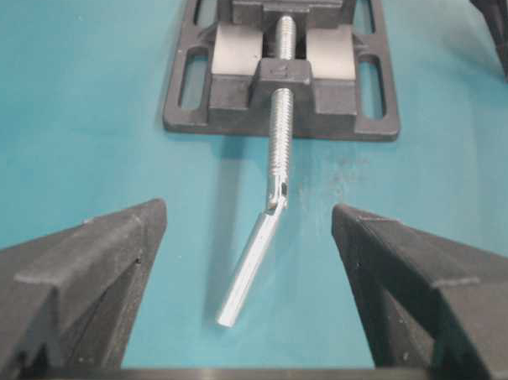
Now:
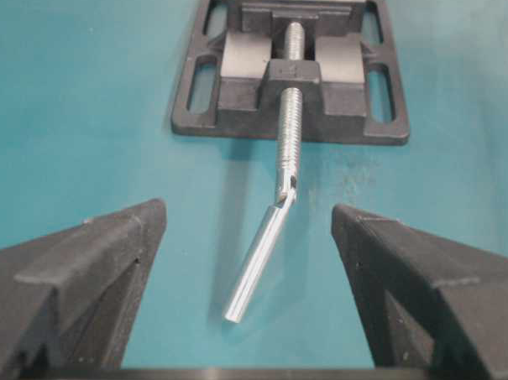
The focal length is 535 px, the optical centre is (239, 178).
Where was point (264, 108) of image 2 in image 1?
[256, 108]
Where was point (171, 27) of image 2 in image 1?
[162, 16]
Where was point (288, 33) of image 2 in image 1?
[279, 27]
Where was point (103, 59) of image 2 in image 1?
[94, 51]
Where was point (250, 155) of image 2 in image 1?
[242, 154]
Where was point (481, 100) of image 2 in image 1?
[471, 92]
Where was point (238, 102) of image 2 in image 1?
[229, 101]
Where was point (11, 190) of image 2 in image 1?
[6, 193]
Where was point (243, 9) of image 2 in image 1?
[234, 2]
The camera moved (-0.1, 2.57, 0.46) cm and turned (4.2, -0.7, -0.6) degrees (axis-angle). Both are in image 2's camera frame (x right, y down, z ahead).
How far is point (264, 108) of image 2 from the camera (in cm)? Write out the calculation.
Match in image 1: (256, 108)
Lens distortion: small
Corrected for the turn = (256, 108) rotated by (-4.2, 0.7, 0.6) degrees = (263, 148)
Parallax in y = 148 - 108 = 40 px
Pixels from centre = 148 - 178 = -30 px
Depth = (focal length * move down - pixels from centre * move ahead) / parallax = (535 * 2.57 - (-30) * 0.46) / 40 = (1374.95 - (-13.8)) / 40 = 1388.75 / 40 = 34.7 cm
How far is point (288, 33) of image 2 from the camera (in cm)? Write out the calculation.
Match in image 1: (279, 27)
Lens distortion: small
Corrected for the turn = (279, 27) rotated by (-4.2, 0.7, 0.6) degrees = (286, 69)
Parallax in y = 69 - 33 = 36 px
Pixels from centre = 69 - 178 = -109 px
Depth = (focal length * move down - pixels from centre * move ahead) / parallax = (535 * 2.57 - (-109) * 0.46) / 36 = (1374.95 - (-50.14)) / 36 = 1425.09 / 36 = 39.6 cm
